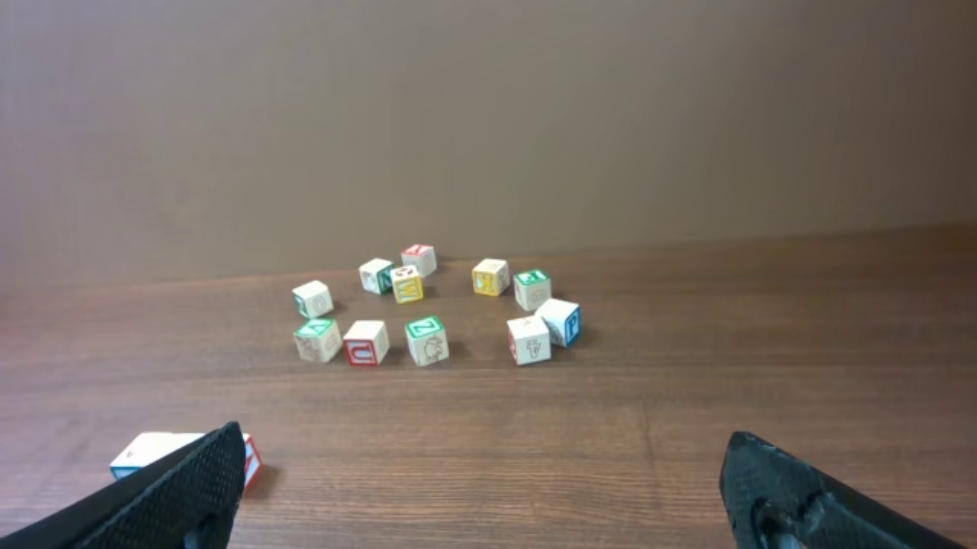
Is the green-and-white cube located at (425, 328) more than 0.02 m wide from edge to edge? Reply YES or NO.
YES
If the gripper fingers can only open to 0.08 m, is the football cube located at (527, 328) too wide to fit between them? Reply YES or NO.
NO
